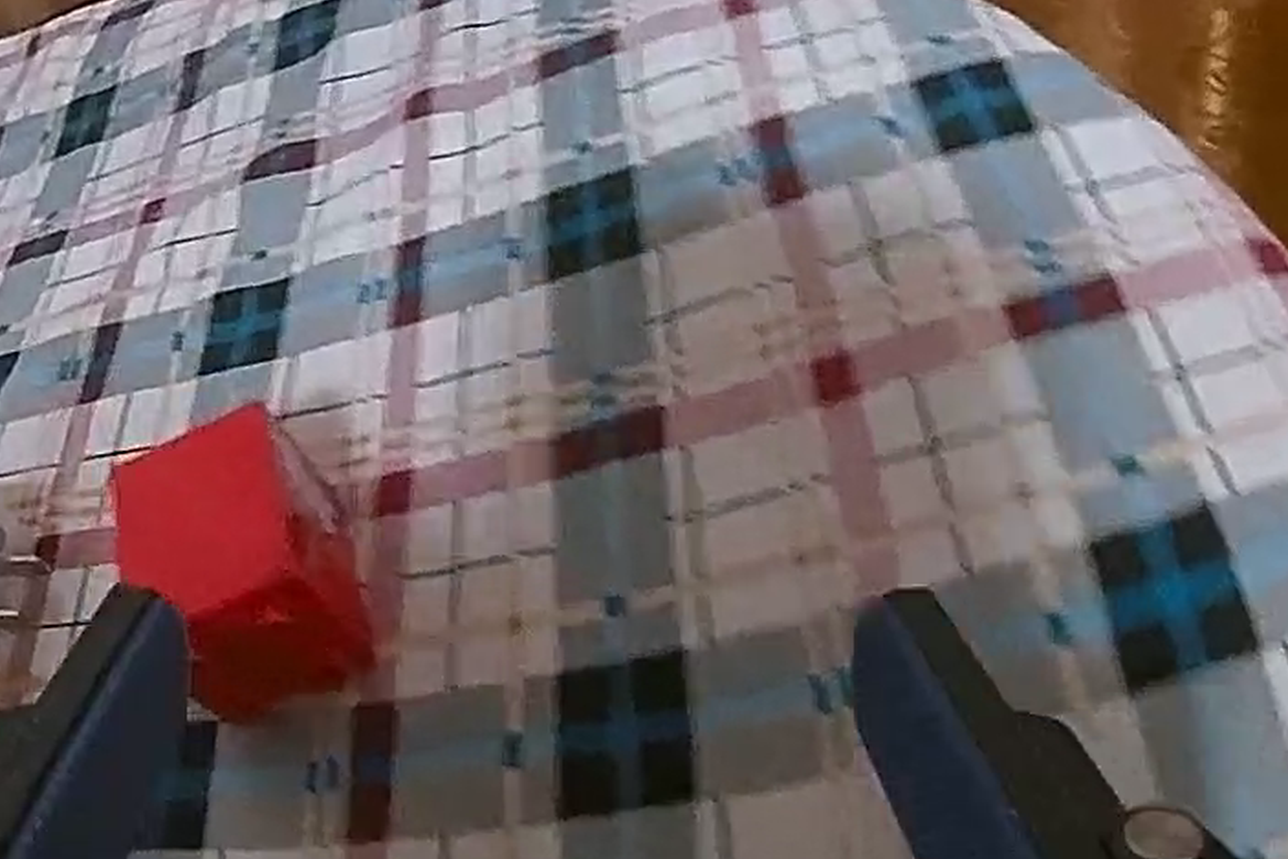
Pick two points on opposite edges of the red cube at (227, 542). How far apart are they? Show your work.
True size ≈ 4.9 cm
Edge pixels: (169, 441), (316, 695)
Apparent size = √((316 - 169)² + (695 - 441)²) = 293 px
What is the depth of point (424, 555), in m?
0.192
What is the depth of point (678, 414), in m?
0.191
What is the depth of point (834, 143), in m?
0.215
